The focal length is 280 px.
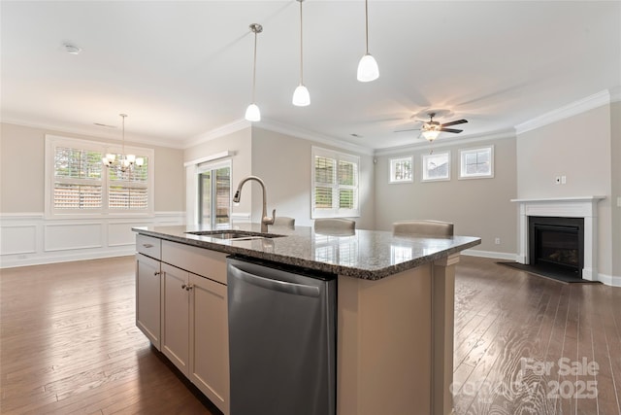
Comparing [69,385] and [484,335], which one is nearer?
[69,385]

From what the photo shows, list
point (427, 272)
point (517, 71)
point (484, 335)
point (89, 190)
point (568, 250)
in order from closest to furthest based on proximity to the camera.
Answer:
point (427, 272)
point (484, 335)
point (517, 71)
point (568, 250)
point (89, 190)

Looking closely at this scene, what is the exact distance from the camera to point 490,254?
239 inches

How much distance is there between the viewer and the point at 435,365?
134 cm

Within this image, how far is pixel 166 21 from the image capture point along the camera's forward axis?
8.02 ft

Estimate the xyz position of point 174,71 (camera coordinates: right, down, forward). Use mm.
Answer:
(-1608, -1602, 3338)

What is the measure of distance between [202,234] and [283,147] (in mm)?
3843

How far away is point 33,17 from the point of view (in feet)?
7.81

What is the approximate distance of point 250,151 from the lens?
5113mm

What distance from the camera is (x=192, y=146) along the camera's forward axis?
22.4 feet

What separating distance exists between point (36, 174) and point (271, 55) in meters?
5.28

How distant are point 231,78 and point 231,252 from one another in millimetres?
2975

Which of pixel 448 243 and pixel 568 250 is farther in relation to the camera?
pixel 568 250

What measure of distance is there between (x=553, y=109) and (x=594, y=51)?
1995 mm

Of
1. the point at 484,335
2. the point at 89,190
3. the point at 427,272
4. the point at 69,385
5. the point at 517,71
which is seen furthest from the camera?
the point at 89,190

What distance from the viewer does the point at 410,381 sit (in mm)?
1180

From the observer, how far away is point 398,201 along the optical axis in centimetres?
751

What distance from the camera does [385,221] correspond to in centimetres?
777

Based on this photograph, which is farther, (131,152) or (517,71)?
(131,152)

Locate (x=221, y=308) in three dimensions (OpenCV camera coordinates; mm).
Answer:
(-429, 487, 1366)

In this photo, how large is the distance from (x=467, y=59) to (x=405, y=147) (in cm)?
426

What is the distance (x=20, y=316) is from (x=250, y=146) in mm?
3647

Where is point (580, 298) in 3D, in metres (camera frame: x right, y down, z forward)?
(3.23, 1.09, 3.38)
